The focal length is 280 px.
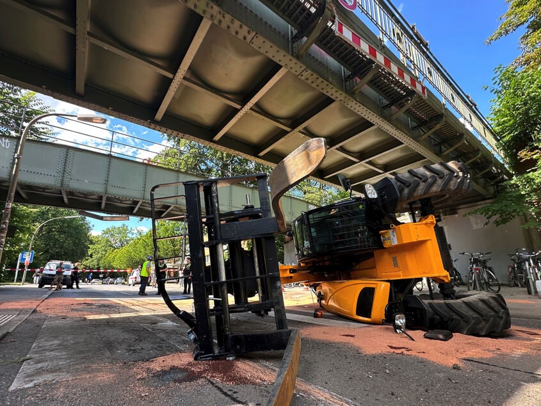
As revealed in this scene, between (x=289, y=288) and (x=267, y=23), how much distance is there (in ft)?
52.8

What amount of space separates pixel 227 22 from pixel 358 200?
3351mm

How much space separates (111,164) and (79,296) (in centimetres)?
592

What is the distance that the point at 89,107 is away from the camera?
4.89 meters

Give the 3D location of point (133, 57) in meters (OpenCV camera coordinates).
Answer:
(-2.11, -2.24, 4.14)

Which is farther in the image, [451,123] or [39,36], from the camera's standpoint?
[451,123]

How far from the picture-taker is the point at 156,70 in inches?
173

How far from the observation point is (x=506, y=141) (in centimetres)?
1118

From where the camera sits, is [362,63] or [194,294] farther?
[362,63]

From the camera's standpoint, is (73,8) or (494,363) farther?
(73,8)

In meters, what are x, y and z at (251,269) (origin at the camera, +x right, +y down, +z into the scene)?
(-0.22, 0.75, 3.13)

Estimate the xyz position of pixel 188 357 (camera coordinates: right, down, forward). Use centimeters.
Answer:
(-81, 152, 267)

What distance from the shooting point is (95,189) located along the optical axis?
33.4 ft

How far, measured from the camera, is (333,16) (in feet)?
13.1

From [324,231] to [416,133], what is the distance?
431cm

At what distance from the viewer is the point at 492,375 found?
2.45m

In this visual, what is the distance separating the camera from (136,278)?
31380 millimetres

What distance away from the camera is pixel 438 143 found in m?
8.49

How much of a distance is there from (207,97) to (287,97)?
5.23ft

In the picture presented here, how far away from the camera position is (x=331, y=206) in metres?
5.05

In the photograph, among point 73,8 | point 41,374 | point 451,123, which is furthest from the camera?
point 451,123

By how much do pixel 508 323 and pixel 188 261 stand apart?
4.40m

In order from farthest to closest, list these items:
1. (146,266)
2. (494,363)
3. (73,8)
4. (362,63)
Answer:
(146,266), (362,63), (73,8), (494,363)
